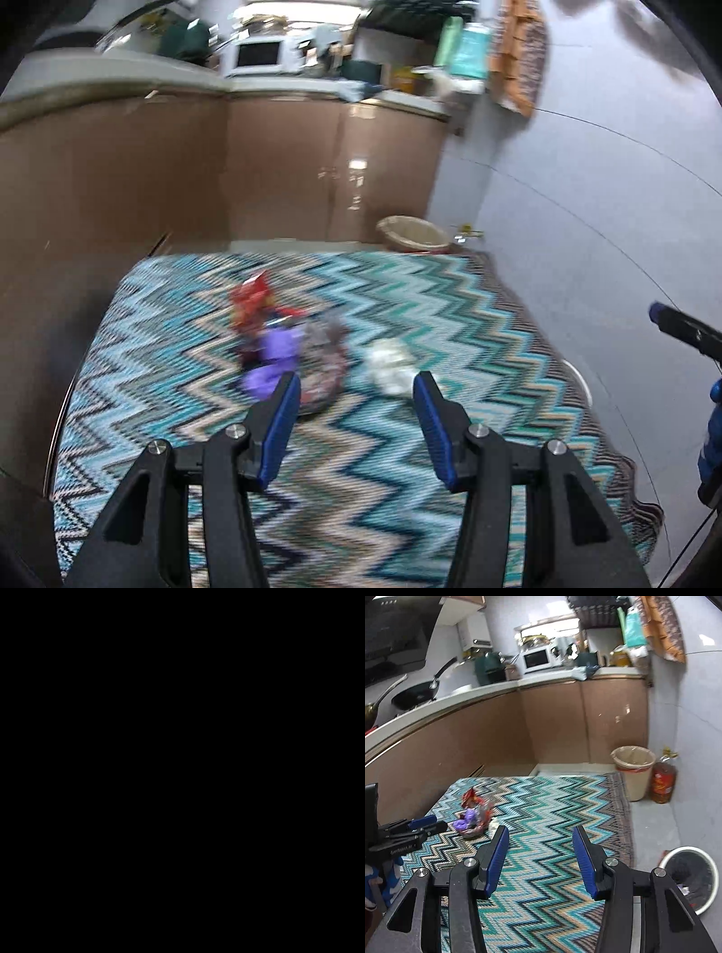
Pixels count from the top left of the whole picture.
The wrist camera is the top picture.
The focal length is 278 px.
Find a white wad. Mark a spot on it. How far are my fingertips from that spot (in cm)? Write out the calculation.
Where the fingertips would meet: at (357, 376), depth ≈ 13.1 cm
White wad: at (390, 364), depth ≈ 23.1 cm
Ahead = object depth - fingertip depth = 23.1 - 13.1 = 10.0 cm
Right of the fingertips ≈ 2.9 cm
Down from the fingertips ≈ 1.7 cm
Total distance = √(ahead² + right² + down²) = √(10.0² + 2.9² + 1.7²) = 10.5 cm
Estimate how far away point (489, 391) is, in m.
0.26
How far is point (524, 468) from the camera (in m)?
0.06
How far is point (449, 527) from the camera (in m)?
0.15
